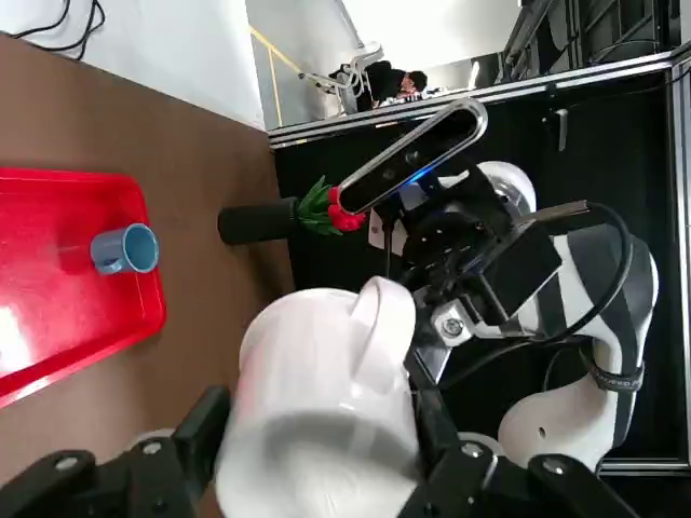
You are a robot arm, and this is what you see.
Q1. If the camera focused exactly on the white cup at (x=320, y=445), would the blue cup at (x=127, y=248) be blurred because it lies behind the focus or in front of the focus?
A1. behind the focus

Q2. Would nudging the camera rightward bring the red tray at (x=68, y=315) closer to the middle of the view?
A2. no

Q3. Which way should the camera pan to bring the red tray at (x=68, y=315) to the centre of the view, left or right?
A3. left

Q4. If some code reports x(the white cup at (x=320, y=445)) < x(the blue cup at (x=127, y=248)) for this photo, which way across the image, left or right, does its x-axis run?
A4. left

Q5. Tap the white cup at (x=320, y=445) on its left side, camera view. Does the white cup at (x=320, y=445) end up closer or farther, relative to the blue cup at (x=127, y=248)?
A5. farther

